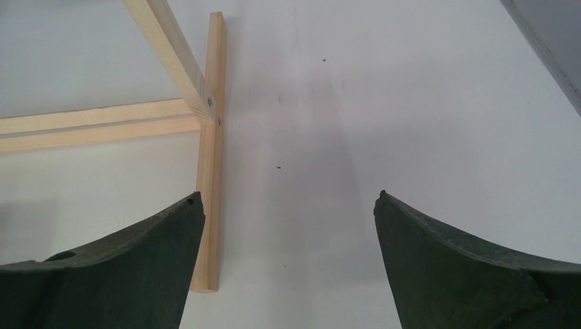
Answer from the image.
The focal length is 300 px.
the spot at [242, 188] depth - 9.4 in
lens-to-spot at [473, 263] distance - 2.7 in
range delta the spot at [186, 18] minus the spot at [475, 88] - 3.1 in
viewer distance to the spot at [77, 83] - 12.2 in
less depth (the spot at [259, 212] vs the spot at [540, 88]) - the spot at [259, 212]
the spot at [475, 88] distance from the spot at [259, 212] - 8.8 in
